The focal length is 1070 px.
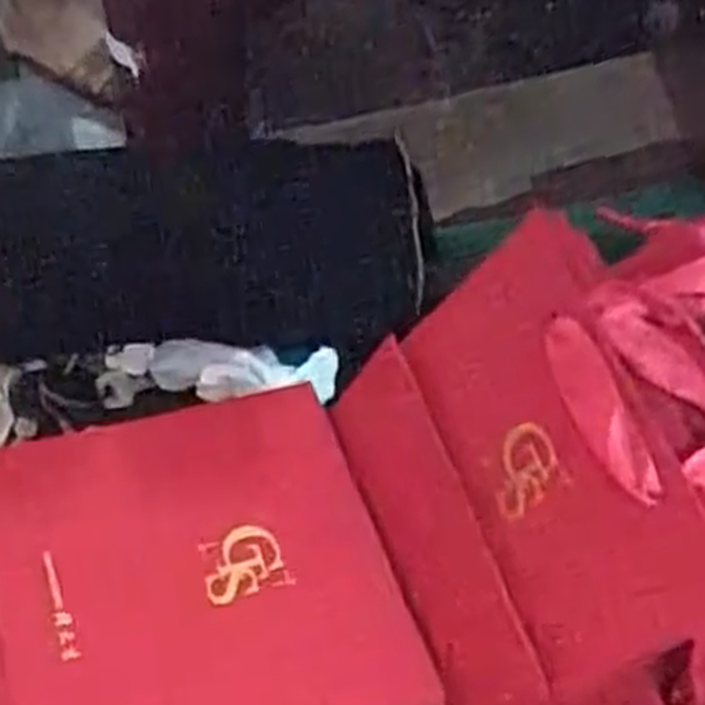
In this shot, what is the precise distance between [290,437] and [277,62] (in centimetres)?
26.4

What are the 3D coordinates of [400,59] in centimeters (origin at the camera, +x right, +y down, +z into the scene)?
(2.4, -15.2, 56.8)

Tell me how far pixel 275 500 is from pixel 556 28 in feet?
0.95

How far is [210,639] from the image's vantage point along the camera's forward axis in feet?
1.20

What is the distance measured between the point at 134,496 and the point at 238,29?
0.943 feet

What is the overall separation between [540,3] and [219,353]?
238 mm

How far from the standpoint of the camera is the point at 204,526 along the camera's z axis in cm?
38.7

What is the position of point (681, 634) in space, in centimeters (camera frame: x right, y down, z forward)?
(10.3, 8.8, 33.7)

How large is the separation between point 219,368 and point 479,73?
23.3 centimetres

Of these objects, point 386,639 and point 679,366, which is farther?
point 386,639

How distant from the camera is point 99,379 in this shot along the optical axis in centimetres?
46.0

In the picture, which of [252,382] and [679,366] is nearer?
[679,366]

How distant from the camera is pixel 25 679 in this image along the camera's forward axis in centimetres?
35.2

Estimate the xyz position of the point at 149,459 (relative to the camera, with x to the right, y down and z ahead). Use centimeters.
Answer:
(-7.7, 4.0, 39.8)

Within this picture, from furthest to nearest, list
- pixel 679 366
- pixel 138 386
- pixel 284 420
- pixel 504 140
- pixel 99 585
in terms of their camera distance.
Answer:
pixel 504 140
pixel 138 386
pixel 284 420
pixel 99 585
pixel 679 366

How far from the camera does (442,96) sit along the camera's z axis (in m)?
0.58

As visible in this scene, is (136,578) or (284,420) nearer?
(136,578)

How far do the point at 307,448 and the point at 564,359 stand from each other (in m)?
0.12

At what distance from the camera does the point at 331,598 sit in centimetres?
38.0

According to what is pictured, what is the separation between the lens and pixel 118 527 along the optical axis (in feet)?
1.25

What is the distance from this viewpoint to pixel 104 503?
38.6 cm

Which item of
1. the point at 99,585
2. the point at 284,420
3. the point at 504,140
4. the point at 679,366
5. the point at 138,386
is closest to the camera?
the point at 679,366

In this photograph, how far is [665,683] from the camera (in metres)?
0.34
